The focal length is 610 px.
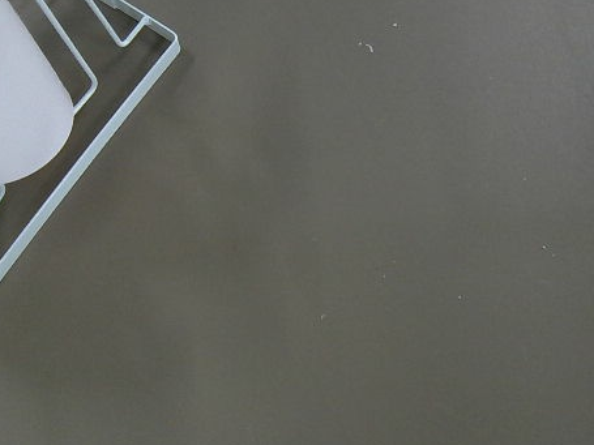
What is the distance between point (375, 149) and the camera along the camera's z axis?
0.398 m

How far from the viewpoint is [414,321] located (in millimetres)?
371

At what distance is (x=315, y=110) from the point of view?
1.323 ft

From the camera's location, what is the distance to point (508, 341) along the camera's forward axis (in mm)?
371

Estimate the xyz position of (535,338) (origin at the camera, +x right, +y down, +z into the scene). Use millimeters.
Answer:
(147, 72, 372)

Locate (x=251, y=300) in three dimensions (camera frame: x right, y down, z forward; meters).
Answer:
(-0.028, 0.048, 0.369)

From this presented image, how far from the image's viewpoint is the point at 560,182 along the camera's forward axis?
0.399m

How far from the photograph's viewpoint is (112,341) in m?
0.359

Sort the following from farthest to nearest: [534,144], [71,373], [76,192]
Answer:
[534,144], [76,192], [71,373]

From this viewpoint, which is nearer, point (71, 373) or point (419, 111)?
point (71, 373)

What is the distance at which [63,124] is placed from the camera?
29.8cm

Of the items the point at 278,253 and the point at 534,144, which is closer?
the point at 278,253

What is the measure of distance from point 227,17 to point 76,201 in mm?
160

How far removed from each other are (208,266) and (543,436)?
8.85 inches

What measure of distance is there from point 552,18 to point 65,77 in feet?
1.108

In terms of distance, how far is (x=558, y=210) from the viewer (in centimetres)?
39.4

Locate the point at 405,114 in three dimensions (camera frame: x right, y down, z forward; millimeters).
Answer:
(72, -72, 406)

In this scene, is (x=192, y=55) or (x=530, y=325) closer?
(x=530, y=325)

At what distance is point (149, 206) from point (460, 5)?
257mm

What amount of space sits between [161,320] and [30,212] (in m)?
0.105

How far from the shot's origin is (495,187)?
0.396 m

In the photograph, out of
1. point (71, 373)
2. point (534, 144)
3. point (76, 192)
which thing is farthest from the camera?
point (534, 144)

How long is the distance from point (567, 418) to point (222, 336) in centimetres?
21.2
